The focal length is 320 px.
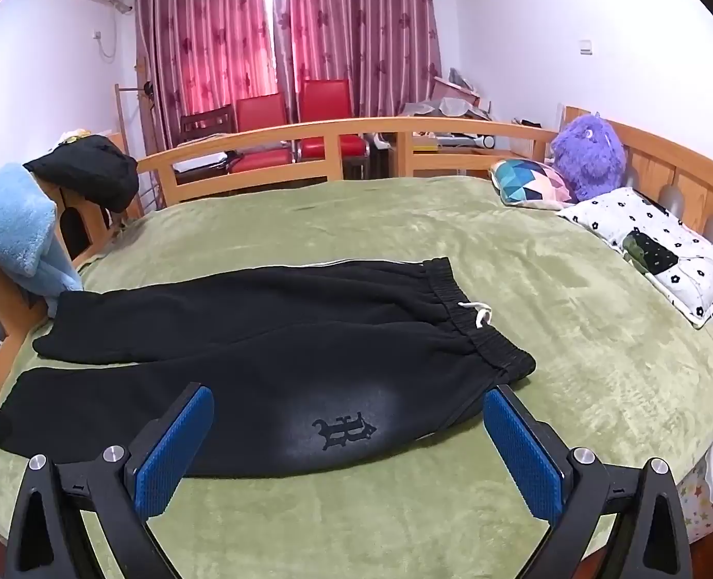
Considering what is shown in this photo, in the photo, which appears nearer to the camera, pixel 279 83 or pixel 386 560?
pixel 386 560

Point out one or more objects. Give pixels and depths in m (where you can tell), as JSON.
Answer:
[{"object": "dark emblem", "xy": [345, 431], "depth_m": 0.343}, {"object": "white flowered pillow", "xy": [651, 254]}, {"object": "geometric pillow", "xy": [530, 184], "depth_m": 0.961}, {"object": "white drawstring", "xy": [482, 313], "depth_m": 0.481}]

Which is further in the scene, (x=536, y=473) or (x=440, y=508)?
(x=440, y=508)

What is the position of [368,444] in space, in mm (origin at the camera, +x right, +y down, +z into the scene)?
(14, 171, 322)

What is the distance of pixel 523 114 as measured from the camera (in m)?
1.50

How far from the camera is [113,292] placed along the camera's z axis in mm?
599

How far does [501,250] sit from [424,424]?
20.44 inches

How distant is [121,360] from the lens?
0.44 m

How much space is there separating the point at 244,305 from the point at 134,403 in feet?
0.88

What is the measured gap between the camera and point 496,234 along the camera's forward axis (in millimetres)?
784

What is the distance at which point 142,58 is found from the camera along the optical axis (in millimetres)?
1589

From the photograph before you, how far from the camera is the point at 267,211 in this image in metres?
0.95

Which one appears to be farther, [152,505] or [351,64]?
[351,64]

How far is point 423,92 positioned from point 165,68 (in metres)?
2.06

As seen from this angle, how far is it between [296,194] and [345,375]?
0.80 meters

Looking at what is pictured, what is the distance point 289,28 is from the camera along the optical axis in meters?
1.71

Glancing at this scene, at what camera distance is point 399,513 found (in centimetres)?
26.5

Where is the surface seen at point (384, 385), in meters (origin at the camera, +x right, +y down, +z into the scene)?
(0.036, 0.124, 0.396)
